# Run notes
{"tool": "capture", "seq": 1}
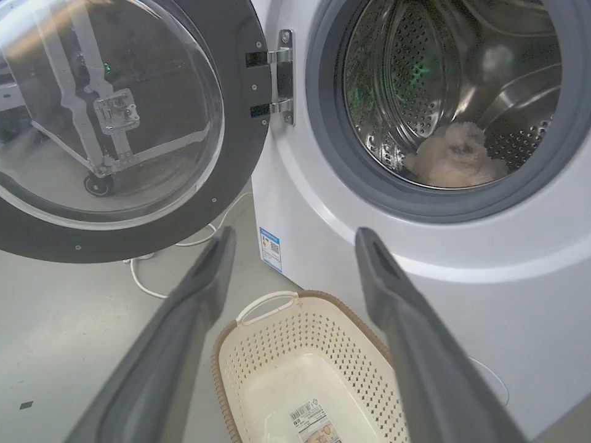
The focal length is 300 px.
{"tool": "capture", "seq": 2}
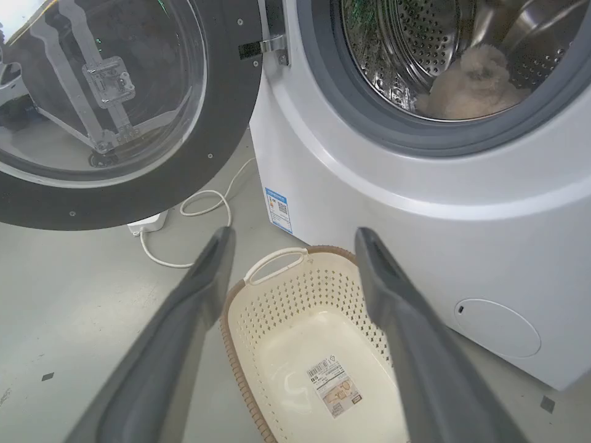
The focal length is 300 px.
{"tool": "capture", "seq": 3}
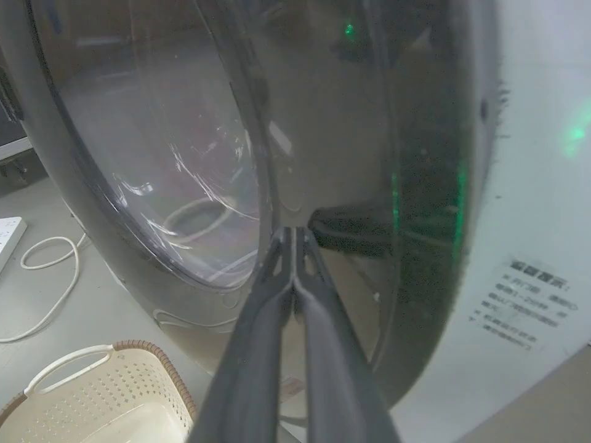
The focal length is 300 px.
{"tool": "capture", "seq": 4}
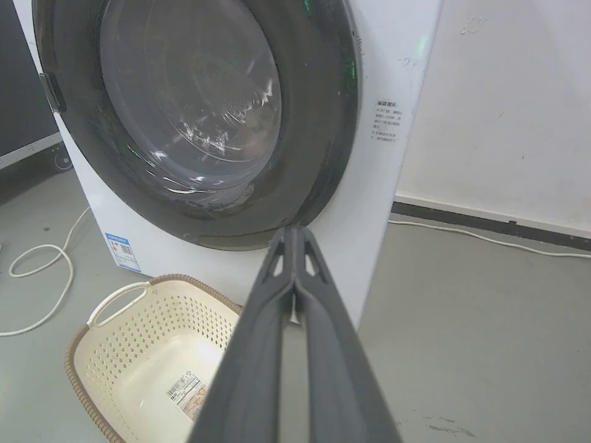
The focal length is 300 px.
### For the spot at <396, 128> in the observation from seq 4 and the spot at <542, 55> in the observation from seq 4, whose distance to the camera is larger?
The spot at <542, 55> in the observation from seq 4

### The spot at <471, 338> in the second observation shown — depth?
492 mm

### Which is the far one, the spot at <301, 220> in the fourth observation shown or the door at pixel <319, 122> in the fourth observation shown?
The spot at <301, 220> in the fourth observation shown

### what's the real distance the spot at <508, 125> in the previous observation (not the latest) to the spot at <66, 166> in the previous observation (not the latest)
414 mm

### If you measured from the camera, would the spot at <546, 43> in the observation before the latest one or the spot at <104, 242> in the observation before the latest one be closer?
The spot at <546, 43> in the observation before the latest one

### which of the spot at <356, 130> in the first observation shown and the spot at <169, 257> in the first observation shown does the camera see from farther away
The spot at <169, 257> in the first observation shown

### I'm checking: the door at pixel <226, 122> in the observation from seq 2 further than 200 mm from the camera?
Yes

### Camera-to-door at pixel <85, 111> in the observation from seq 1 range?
321 mm

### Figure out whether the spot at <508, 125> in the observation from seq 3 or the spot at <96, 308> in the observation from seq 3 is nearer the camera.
The spot at <508, 125> in the observation from seq 3

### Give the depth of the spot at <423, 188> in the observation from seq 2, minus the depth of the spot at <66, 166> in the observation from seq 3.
79 mm

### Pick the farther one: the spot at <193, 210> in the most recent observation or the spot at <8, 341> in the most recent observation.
The spot at <8, 341> in the most recent observation

